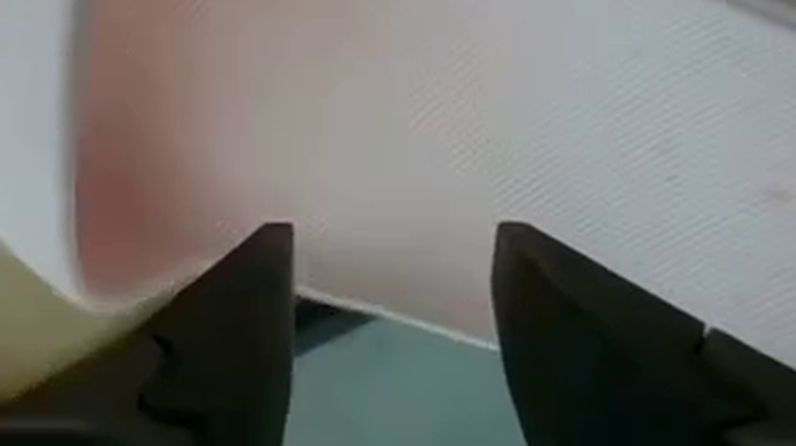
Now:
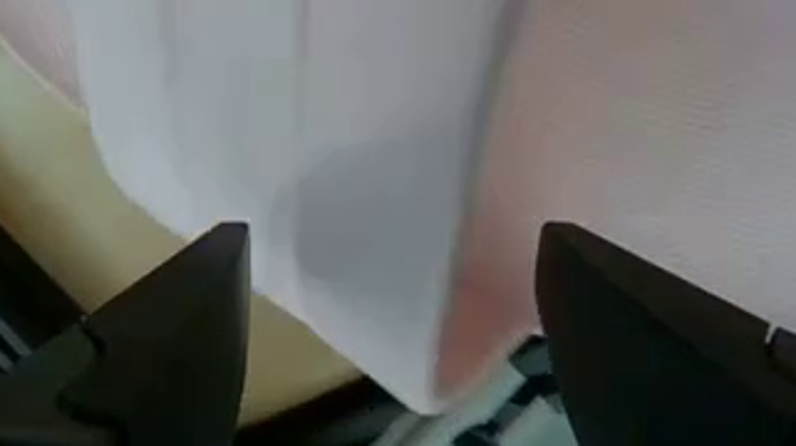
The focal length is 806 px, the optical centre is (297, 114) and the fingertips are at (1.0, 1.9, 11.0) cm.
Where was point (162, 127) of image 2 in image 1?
out of view
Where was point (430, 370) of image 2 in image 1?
[70, 258]
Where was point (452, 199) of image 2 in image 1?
[53, 105]
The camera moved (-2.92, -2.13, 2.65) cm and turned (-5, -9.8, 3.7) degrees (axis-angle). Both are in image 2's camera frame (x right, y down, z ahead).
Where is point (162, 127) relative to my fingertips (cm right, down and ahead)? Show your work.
Same point in image 1: out of view, so can't triangulate
Depth by eye ≈ 12.0 cm
Right of the camera = (x - centre x) * depth / focal length = (162 - 297) * 12.0 / 806 = -2.0 cm
Down from the camera = (y - centre y) * depth / focal length = (127 - 114) * 12.0 / 806 = 0.2 cm
From the fingertips = (right, down, depth) - fingertips = (-2.0, 0.2, 12.0) - (1.0, 1.9, 11.0) = (-3.0, -1.7, 1.0) cm
Between the fingers? no
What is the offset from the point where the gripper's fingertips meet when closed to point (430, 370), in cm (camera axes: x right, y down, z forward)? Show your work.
Same point in image 1: (70, 258)
Lens distortion: small
Corrected for the turn = (70, 258) rotated by (5, 9.8, -3.7) degrees = (222, 192)
Disparity in x = 222 - 430 = -208 px
Pixels from centre = 222 - 297 = -75 px
Depth = (focal length * move right - pixels from centre * move ahead) / disparity = (806 * (-2.92) - (-75) * 2.65) / (-208) = (-2353.52 - (-198.75)) / (-208) = -2154.77 / (-208) = 10.4 cm
Right of the camera = (x - centre x) * depth / focal length = (430 - 297) * 10.4 / 806 = 1.7 cm
Down from the camera = (y - centre y) * depth / focal length = (370 - 114) * 10.4 / 806 = 3.3 cm
From the fingertips = (right, down, depth) - fingertips = (1.7, 3.3, 10.4) - (1.0, 1.9, 11.0) = (0.7, 1.4, -0.6) cm
Between the fingers? maybe
